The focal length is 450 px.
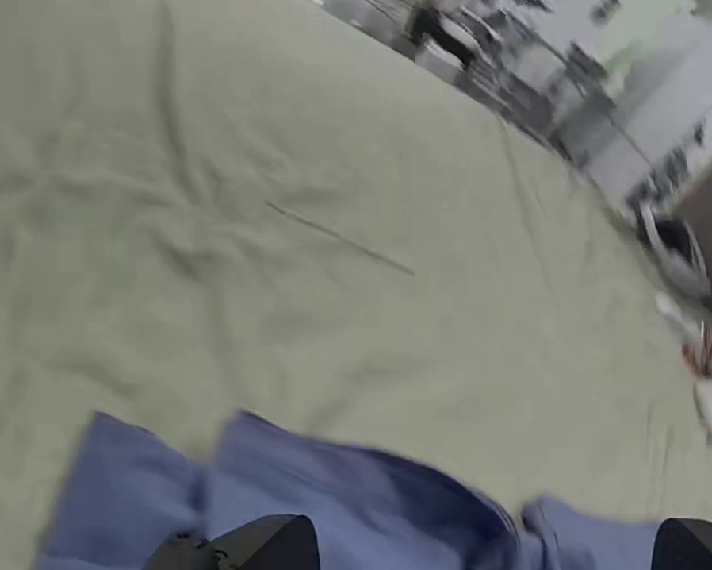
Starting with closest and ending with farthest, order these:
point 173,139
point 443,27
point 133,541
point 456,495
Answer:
point 133,541 → point 456,495 → point 173,139 → point 443,27

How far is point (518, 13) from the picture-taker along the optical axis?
3.44 metres

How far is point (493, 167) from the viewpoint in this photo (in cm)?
66.4

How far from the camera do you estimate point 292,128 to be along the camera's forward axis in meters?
0.43

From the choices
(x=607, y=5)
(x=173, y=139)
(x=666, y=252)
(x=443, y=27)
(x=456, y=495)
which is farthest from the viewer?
(x=607, y=5)

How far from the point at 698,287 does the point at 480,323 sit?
793 mm

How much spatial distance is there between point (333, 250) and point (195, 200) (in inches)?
4.06

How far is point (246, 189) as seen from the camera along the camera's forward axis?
1.073ft

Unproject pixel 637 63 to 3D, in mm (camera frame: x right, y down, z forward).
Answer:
(2309, -2059, 3134)

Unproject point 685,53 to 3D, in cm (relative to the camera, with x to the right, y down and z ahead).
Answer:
(237.3, -191.2, 254.5)

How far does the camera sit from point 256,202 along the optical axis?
0.32 metres

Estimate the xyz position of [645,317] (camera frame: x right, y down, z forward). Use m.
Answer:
(0.431, 0.044, 0.578)

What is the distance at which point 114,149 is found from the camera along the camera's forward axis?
0.29m

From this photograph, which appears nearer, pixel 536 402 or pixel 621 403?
pixel 536 402

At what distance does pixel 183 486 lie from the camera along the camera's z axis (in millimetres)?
165

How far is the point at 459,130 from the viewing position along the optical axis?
71.6 centimetres

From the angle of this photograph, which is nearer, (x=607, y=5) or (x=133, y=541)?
(x=133, y=541)

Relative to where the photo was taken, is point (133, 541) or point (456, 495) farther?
point (456, 495)

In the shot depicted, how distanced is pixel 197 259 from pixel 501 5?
4.21 m

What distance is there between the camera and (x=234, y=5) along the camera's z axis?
0.64 meters

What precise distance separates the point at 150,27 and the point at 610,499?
65.9cm

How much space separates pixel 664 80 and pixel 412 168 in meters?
3.45

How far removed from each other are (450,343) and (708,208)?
43.33 inches
